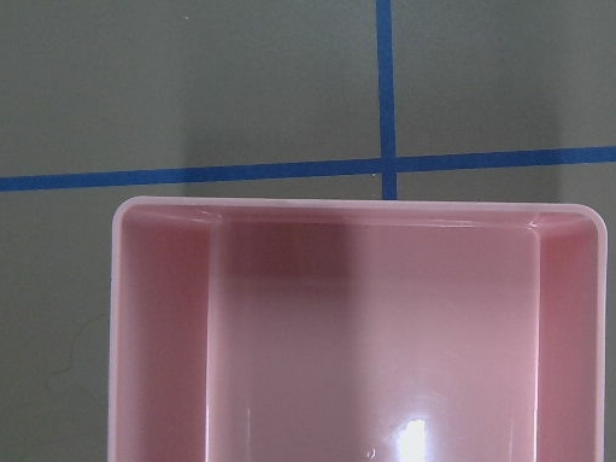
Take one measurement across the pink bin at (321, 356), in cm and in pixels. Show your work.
Physical size ≈ 24.7 cm
Opposite edges: (111, 354), (603, 362)
Size in pixels = √((603 − 111)² + (362 − 354)²) = 492 px
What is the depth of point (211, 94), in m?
0.387
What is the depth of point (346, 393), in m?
0.376
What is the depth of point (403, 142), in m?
0.376
